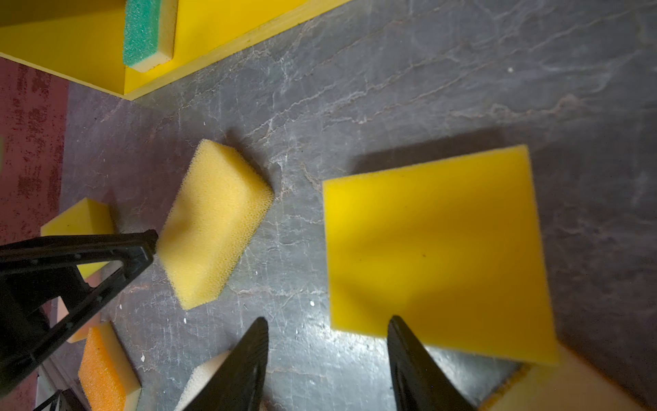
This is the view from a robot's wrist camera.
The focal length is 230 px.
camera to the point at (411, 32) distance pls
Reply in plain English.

Measured from the camera, the point at (411, 32) is 0.127 m away.

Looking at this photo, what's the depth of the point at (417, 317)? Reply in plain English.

From where the picture was taken, the point at (417, 317) is about 0.095 m away.

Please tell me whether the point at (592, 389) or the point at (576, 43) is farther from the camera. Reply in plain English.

Depth comparison of the point at (592, 389) and the point at (576, 43): the farther is the point at (576, 43).

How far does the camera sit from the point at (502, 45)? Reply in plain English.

The z-distance from the camera to the point at (502, 45) is 0.106 m.

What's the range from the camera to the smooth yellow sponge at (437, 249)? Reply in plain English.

The smooth yellow sponge at (437, 249) is at a depth of 0.092 m.

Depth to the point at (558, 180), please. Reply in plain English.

Judging by eye, the point at (558, 180) is 0.094 m from the camera.

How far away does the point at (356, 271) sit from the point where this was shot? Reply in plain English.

The estimated depth of the point at (356, 271) from the camera is 0.109 m.

